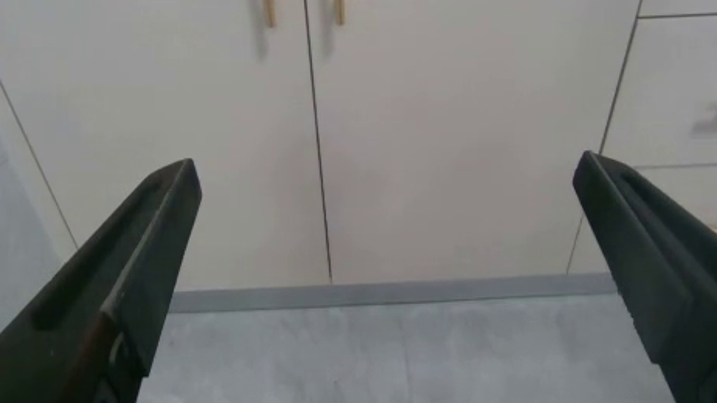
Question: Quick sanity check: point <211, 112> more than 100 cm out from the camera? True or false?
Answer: false

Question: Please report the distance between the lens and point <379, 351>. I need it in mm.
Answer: Around 889 mm.

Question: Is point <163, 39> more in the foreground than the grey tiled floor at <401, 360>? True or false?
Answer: true

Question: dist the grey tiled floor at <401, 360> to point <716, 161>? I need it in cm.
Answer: roughly 58.9 cm

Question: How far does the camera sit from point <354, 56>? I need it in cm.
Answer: 63.2 cm from the camera.

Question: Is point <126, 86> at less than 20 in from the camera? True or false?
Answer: false

